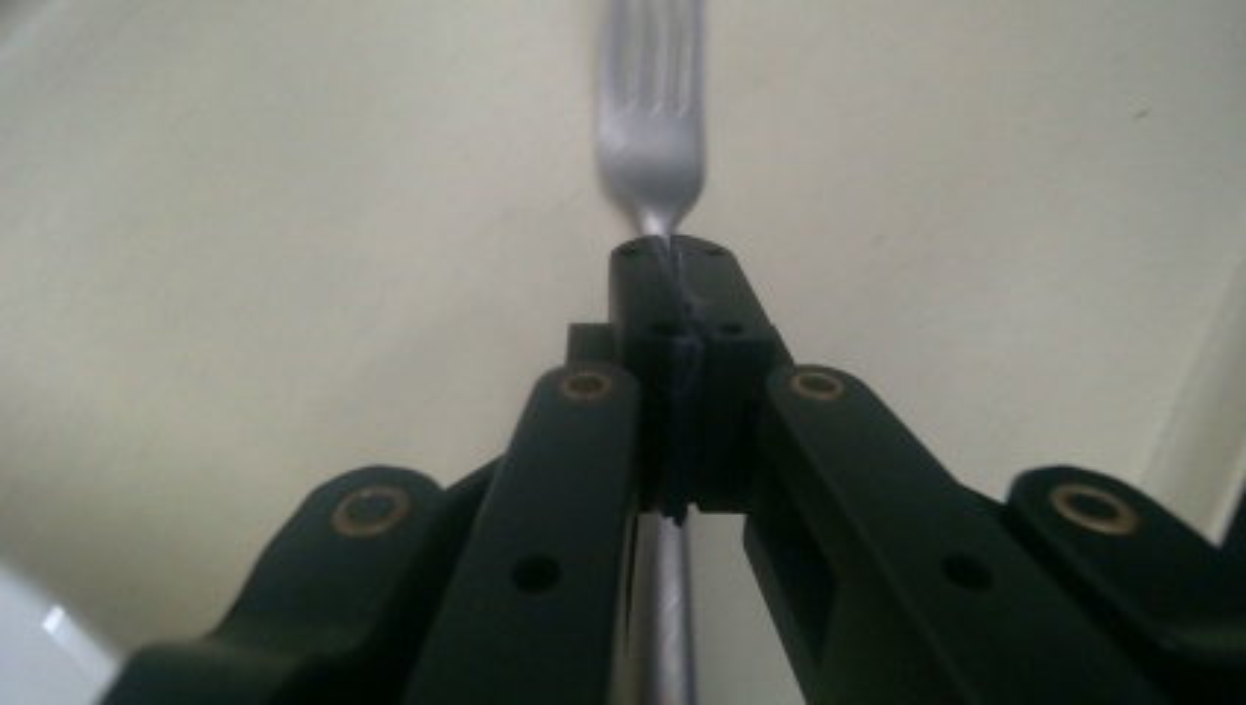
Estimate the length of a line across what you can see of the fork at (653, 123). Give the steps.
Real span ≈ 2.2 cm
Edges: (600, 123), (700, 123)
Span in the image = 700 - 600 = 100 px
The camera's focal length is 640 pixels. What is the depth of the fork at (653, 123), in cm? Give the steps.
Distance from the camera = focal length × real span / span in the image = 640 × 2.2 / 100 = 14.1 cm
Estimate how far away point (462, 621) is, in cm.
5.0
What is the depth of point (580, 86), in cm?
13.7
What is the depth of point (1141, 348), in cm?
15.7
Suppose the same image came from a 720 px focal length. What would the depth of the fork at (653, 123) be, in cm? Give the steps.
Distance from the camera = focal length × real span / span in the image = 720 × 2.2 / 100 = 15.8 cm
